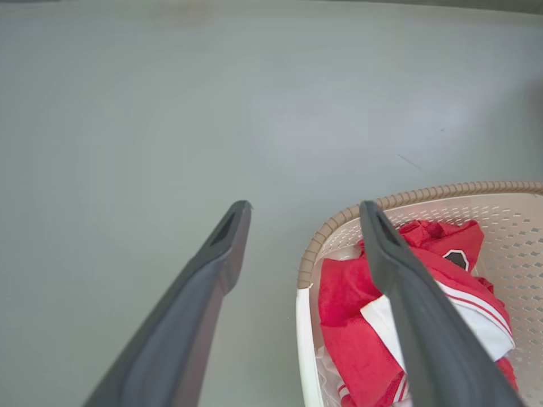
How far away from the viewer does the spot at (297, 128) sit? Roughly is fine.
37 centimeters
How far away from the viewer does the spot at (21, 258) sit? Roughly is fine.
32 centimeters
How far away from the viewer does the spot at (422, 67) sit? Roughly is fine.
40 centimeters
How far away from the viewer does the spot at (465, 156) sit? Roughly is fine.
37 centimeters
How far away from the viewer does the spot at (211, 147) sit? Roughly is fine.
36 centimeters
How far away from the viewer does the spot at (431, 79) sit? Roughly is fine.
40 centimeters
